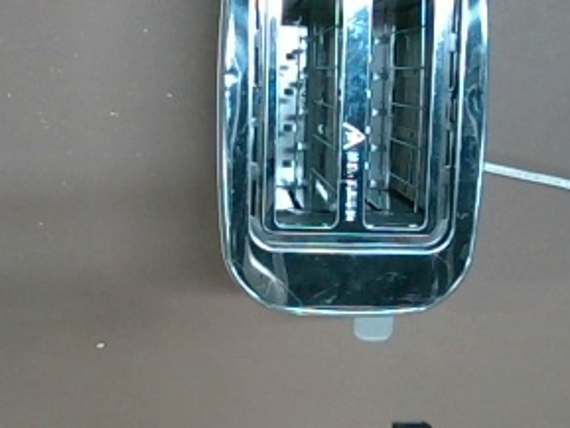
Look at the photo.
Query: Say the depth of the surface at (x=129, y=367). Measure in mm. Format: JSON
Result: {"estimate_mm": 645}
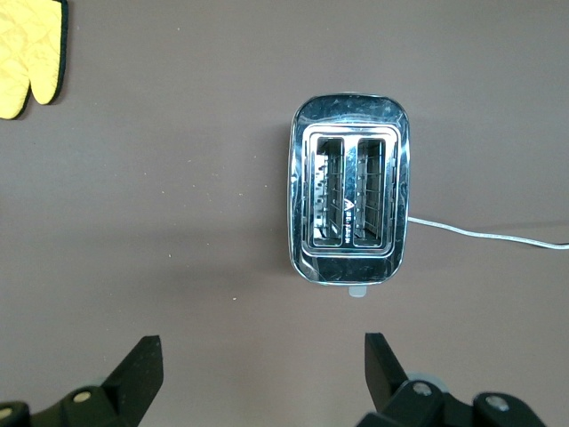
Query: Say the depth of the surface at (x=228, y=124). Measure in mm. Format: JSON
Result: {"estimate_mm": 608}
